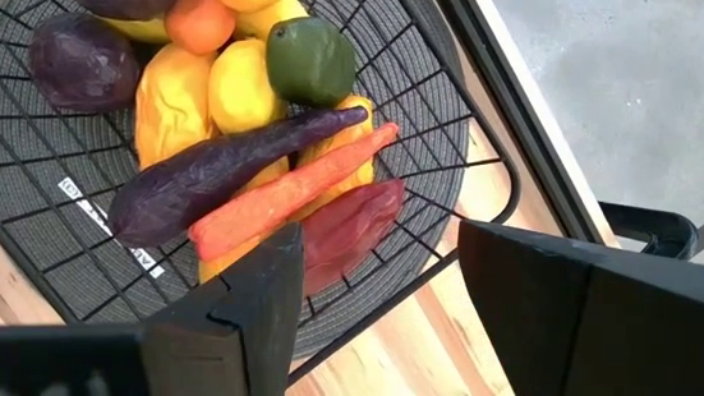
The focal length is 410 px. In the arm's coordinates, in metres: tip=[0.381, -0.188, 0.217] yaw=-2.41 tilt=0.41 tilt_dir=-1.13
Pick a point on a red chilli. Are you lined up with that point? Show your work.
Red chilli: at (357, 224)
Going straight down, the gripper lands at: (329, 203)
Offset right in the image: about 0.017 m
Offset up in the image: about -0.013 m
Image right, in the arm's axes = (cos(yaw), sin(yaw)) = (cos(-2.41), sin(-2.41)) = (-0.744, -0.668)
Image up, in the arm's axes = (-sin(yaw), cos(yaw)) = (0.668, -0.744)
Move = offset right * image right + offset up * image up = 0.017 * (-0.744, -0.668) + (-0.013) * (0.668, -0.744) = (-0.021, -0.002) m
New position = tip + move = (0.381, -0.188) + (-0.021, -0.002) = (0.360, -0.190) m
Length of the move = sqrt((-0.021)^2 + (-0.002)^2) = 0.021 m
Lined up (within 0.02 m)? 0.021 >= 0.02, so no
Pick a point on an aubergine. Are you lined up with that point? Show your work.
Aubergine: at (222, 166)
Going straight down, the gripper lands at: (329, 203)
Offset right in the image: about -0.064 m
Offset up in the image: about 0.022 m
Image right, in the arm's axes = (cos(yaw), sin(yaw)) = (cos(-2.41), sin(-2.41)) = (-0.744, -0.668)
Image up, in the arm's axes = (-sin(yaw), cos(yaw)) = (0.668, -0.744)
Move = offset right * image right + offset up * image up = -0.064 * (-0.744, -0.668) + 0.022 * (0.668, -0.744) = (0.062, 0.026) m
New position = tip + move = (0.381, -0.188) + (0.062, 0.026) = (0.443, -0.162) m
Length of the move = sqrt(0.062^2 + 0.026^2) = 0.067 m
Lined up (within 0.02 m)? 0.067 >= 0.02, so no
